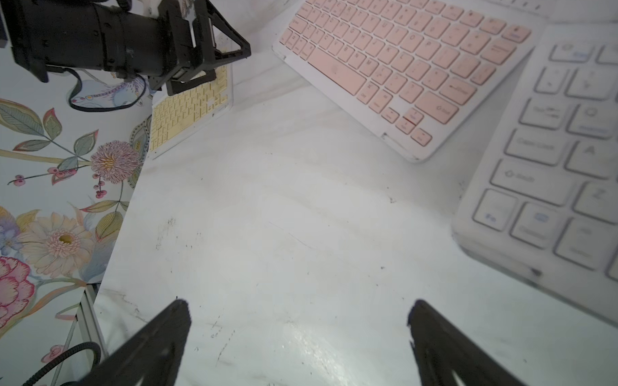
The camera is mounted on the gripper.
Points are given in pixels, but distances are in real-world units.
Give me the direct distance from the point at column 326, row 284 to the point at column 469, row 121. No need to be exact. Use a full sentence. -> The actual distance between the point at column 326, row 284 and the point at column 469, row 121 is close to 173 mm.
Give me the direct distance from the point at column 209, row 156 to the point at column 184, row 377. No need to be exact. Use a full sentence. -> The actual distance between the point at column 209, row 156 and the point at column 184, row 377 is close to 279 mm.
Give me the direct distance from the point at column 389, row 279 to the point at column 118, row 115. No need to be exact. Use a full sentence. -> The actual distance between the point at column 389, row 279 and the point at column 118, row 115 is close to 583 mm.
